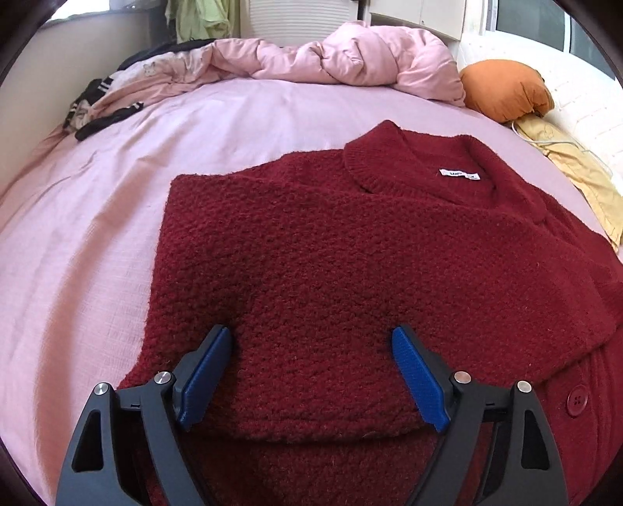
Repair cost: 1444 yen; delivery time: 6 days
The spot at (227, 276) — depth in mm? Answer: 111 millimeters
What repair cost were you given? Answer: 1444 yen
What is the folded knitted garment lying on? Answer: It is lying on a bed covered with a pink sheet.
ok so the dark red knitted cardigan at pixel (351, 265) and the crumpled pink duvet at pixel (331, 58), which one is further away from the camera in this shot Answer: the crumpled pink duvet
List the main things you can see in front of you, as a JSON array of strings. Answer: ["folded knitted garment", "pink bed sheet", "bunched pink duvet", "orange cushion", "yellow fabric", "black fabric", "green hanging fabric", "white cable", "window"]
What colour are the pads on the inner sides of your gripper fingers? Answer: The pads on my gripper fingers are blue.
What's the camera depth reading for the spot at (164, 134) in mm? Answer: 268 millimeters
